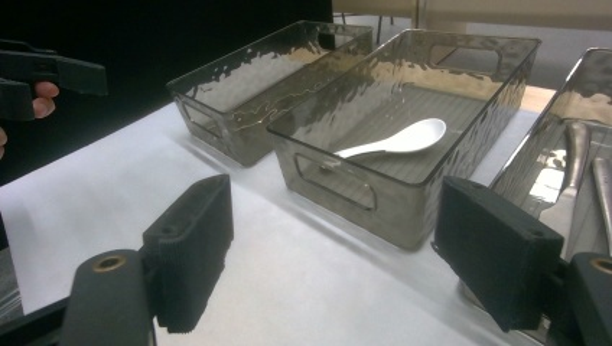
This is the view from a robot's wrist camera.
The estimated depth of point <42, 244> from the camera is 33.9 cm.
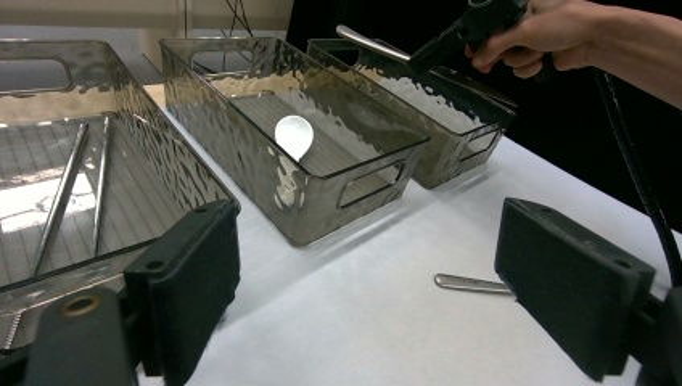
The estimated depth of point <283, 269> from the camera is 27.1 cm.
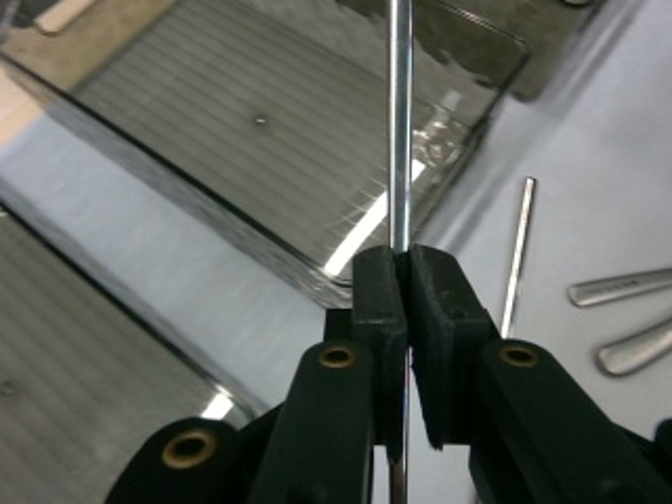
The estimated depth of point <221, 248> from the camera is 27.0 cm.
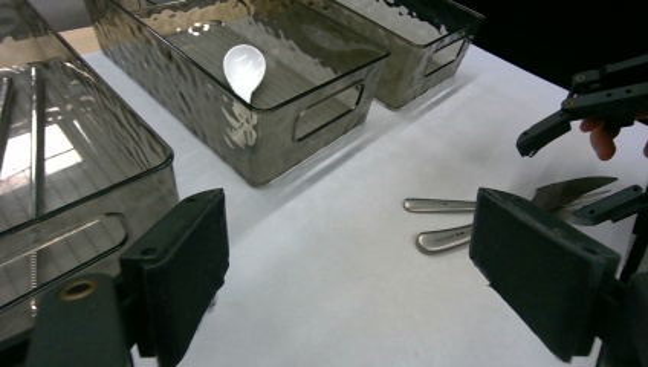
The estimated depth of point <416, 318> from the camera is 21.5 cm.
